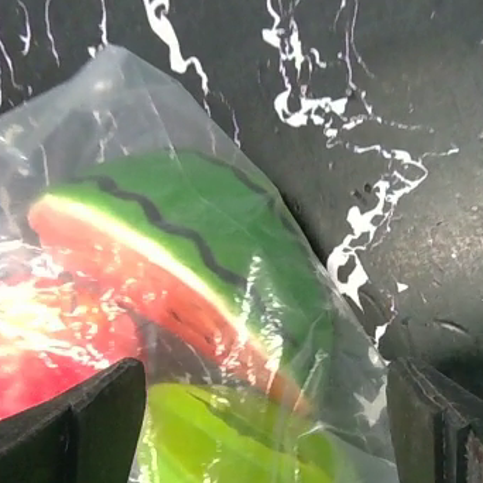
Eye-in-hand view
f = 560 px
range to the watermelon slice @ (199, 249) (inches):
7.0
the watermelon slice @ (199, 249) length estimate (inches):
4.2
